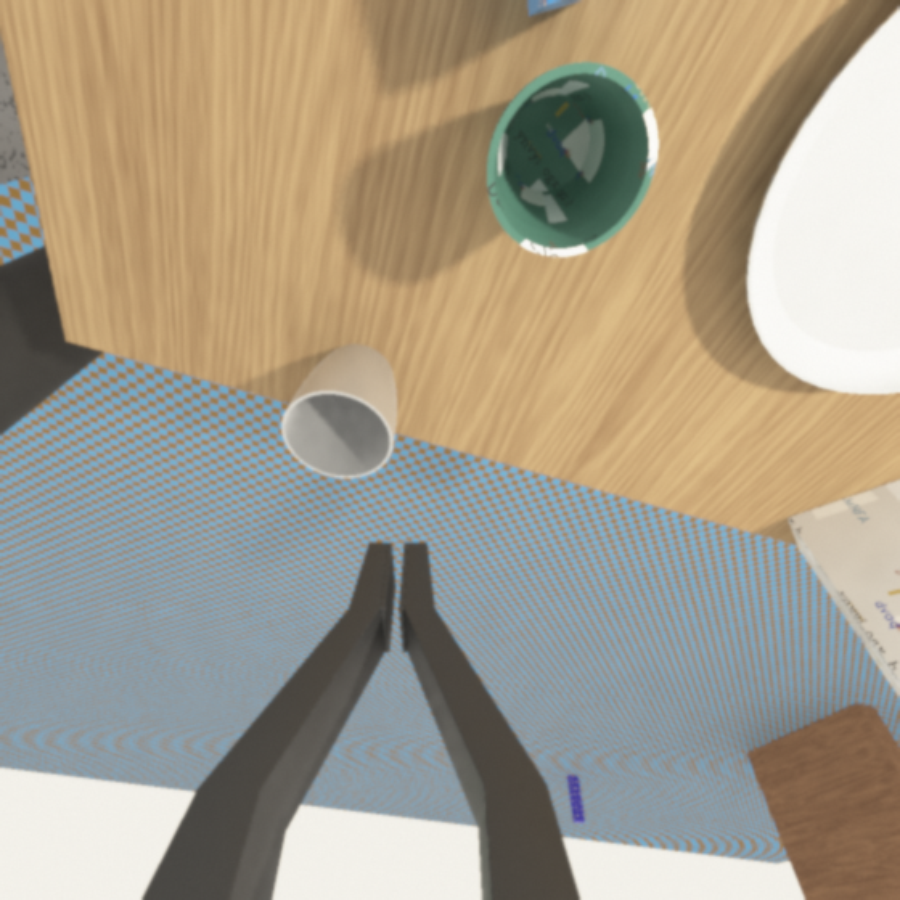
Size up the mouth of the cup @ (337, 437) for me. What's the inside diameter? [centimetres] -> 4.7
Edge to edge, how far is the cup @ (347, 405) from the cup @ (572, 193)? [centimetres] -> 8.5
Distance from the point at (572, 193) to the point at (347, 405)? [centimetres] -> 14.8
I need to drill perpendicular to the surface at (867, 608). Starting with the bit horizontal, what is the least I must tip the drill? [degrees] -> 0
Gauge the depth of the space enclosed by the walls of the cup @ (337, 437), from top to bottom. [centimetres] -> 4.8
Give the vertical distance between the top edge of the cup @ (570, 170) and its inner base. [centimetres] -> 5.0
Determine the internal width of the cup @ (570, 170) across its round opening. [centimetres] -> 4.5
